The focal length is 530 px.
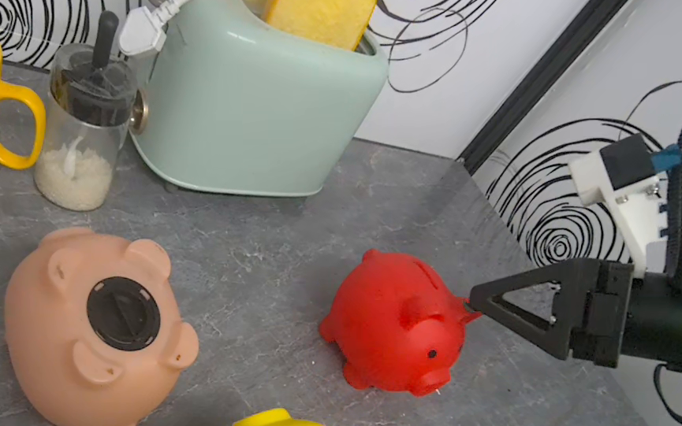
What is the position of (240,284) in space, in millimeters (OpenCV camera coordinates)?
(-96, 64, 483)

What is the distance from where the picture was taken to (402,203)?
761 millimetres

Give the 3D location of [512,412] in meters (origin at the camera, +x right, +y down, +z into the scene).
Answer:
(0.175, 0.201, 0.579)

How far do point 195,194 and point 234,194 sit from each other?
0.158 ft

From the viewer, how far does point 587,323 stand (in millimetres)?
391

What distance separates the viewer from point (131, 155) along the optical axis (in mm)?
521

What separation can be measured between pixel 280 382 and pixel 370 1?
328 mm

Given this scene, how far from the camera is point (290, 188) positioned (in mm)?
589

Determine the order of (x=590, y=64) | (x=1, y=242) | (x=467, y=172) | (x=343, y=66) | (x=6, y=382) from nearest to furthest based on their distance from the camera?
(x=6, y=382) < (x=1, y=242) < (x=343, y=66) < (x=590, y=64) < (x=467, y=172)

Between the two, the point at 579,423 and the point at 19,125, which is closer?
the point at 19,125

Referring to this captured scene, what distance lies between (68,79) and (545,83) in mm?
752

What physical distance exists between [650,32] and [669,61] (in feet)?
0.16

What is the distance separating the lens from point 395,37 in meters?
0.79

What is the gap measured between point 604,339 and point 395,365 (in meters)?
0.14

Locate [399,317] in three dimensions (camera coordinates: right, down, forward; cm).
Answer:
(4.4, 8.2, 44.1)

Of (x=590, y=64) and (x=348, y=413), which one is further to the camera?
(x=590, y=64)

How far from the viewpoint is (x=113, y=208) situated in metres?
0.46

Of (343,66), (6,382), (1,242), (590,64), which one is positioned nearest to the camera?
(6,382)

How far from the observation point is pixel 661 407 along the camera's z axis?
0.76 meters

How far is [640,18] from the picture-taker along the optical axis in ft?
2.86

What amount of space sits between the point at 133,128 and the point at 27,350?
11.32 inches

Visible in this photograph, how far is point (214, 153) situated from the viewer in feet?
1.64
